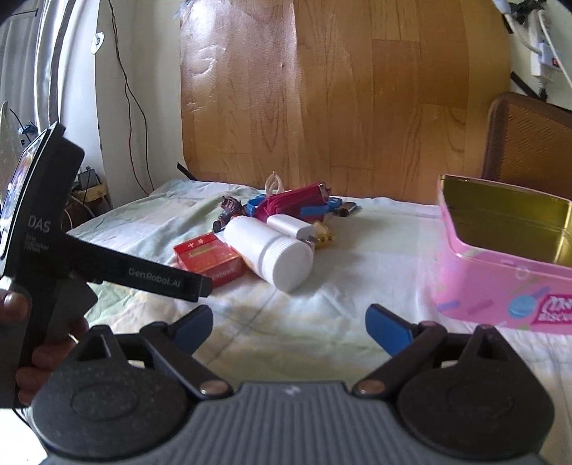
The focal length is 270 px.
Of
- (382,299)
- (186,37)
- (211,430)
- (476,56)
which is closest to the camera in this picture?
(211,430)

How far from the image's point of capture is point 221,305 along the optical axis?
0.23 meters

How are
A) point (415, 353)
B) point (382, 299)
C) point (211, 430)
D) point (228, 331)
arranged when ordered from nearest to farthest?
point (211, 430) → point (415, 353) → point (228, 331) → point (382, 299)

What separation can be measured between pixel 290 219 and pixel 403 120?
30.7 cm

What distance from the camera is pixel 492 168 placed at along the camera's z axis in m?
0.37

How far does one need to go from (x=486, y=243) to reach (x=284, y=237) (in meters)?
0.30

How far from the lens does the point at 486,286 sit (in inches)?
6.74

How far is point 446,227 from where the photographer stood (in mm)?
223

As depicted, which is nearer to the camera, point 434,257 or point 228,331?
point 228,331

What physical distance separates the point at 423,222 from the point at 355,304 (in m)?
0.24

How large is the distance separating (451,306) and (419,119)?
362 mm

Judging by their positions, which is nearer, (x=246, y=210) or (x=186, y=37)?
(x=246, y=210)

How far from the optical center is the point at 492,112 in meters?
0.33

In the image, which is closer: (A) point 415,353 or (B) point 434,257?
(A) point 415,353

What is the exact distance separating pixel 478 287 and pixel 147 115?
882 millimetres

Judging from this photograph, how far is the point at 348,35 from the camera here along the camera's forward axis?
367 millimetres

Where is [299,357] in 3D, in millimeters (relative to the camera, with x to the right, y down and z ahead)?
(5, 78, 176)

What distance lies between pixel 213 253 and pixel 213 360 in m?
0.14

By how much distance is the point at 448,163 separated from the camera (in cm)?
41.9

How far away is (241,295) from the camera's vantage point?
0.25m

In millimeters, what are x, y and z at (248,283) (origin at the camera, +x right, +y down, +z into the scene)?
(-44, 37, 266)

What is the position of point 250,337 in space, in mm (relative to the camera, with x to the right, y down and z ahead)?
(-33, 70, 195)

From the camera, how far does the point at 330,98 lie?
442mm
